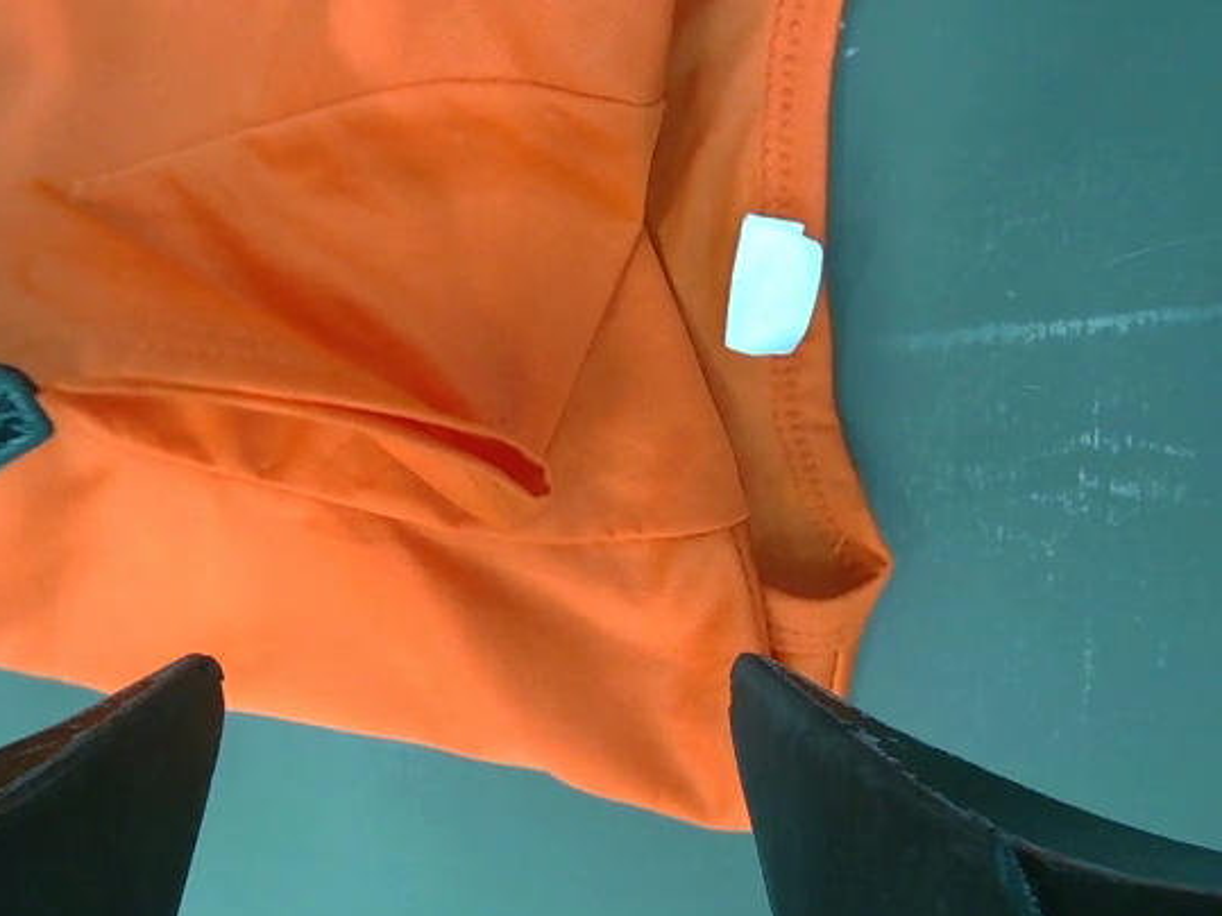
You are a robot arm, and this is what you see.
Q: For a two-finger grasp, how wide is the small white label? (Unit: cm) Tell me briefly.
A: 1.8 centimetres, roughly.
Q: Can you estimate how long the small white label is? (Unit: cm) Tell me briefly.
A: Around 2.7 centimetres, longest side.
